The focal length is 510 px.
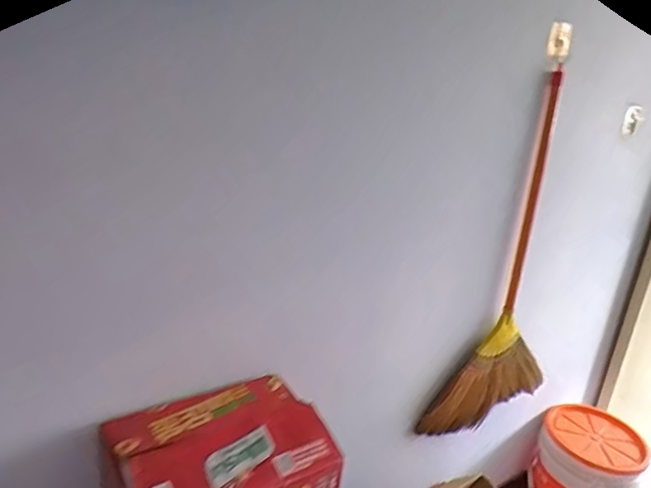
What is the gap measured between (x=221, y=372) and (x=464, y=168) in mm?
670

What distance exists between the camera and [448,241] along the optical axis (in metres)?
1.186

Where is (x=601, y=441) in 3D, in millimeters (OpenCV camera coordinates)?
(852, 611, 1579)

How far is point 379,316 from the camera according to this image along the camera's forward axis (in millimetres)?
1176

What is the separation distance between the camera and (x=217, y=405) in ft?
2.726

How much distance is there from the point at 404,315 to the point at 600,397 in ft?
3.591

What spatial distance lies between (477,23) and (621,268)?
1.092 m

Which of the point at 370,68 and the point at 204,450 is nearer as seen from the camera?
the point at 204,450

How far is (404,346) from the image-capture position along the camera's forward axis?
4.052 ft

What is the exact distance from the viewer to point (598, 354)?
5.920 ft

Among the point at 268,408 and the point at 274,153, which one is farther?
the point at 268,408

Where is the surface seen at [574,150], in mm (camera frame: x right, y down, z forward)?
(688, -258, 1410)

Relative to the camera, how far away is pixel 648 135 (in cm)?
147.2

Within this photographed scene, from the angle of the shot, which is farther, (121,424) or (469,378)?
(469,378)

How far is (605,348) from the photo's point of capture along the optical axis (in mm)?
1808

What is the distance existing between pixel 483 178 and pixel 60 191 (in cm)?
96.4

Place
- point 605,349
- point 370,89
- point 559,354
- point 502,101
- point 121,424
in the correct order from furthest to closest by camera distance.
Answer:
point 605,349 → point 559,354 → point 502,101 → point 370,89 → point 121,424

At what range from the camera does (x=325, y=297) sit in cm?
107.2

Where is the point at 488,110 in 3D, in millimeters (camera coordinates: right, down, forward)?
(347, -285, 1086)

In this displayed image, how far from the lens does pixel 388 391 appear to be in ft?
4.095

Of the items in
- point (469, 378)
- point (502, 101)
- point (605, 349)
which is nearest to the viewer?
point (502, 101)

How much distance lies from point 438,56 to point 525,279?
84.3cm

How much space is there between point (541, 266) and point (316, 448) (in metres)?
1.038
